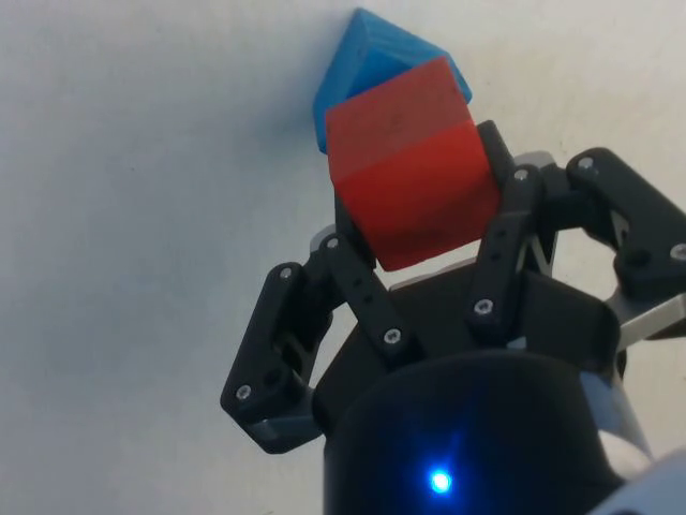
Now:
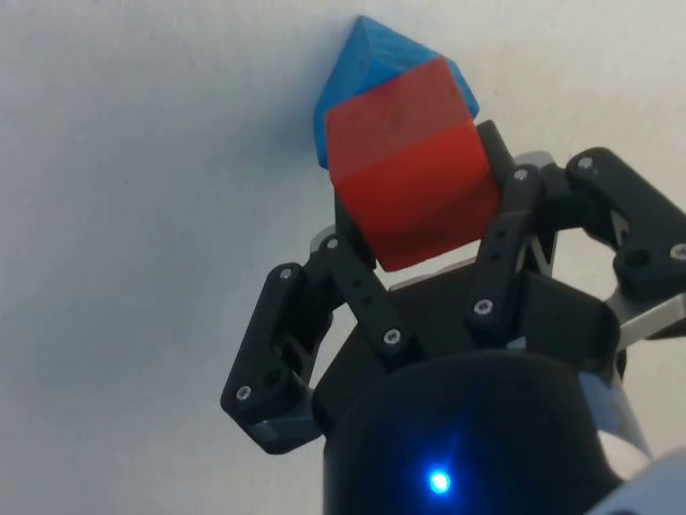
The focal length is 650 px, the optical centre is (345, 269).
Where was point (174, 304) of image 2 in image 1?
[179, 294]
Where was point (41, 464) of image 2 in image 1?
[48, 456]
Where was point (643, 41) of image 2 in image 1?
[630, 32]
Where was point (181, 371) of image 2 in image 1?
[186, 362]
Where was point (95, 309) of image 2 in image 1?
[103, 300]
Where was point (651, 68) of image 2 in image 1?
[638, 58]
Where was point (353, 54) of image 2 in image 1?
[351, 45]
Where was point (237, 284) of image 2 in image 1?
[240, 274]
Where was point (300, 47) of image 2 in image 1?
[300, 40]
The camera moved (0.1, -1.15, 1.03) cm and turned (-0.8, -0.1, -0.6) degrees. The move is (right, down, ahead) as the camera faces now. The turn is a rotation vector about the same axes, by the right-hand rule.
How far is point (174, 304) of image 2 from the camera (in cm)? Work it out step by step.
Same point in image 1: (179, 294)
Lens distortion: small
With the camera's turn undone = (179, 294) rotated by (0.8, 0.1, 0.6) degrees = (180, 283)
Shift in y = 283 - 304 = -21 px
Pixels from centre = 283 - 269 = 14 px
Depth = (focal length * move down - pixels from centre * move ahead) / shift = (650 * (-1.15) - 14 * 1.03) / (-21) = (-747.5 - 14.42) / (-21) = -761.92 / (-21) = 36.3 cm
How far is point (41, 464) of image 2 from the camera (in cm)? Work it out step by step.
Same point in image 1: (48, 456)
Lens distortion: small
With the camera's turn undone = (48, 456) rotated by (0.8, 0.1, 0.6) degrees = (49, 443)
Shift in y = 443 - 464 = -21 px
Pixels from centre = 443 - 269 = 174 px
Depth = (focal length * move down - pixels from centre * move ahead) / shift = (650 * (-1.15) - 174 * 1.03) / (-21) = (-747.5 - 179.22) / (-21) = -926.72 / (-21) = 44.1 cm
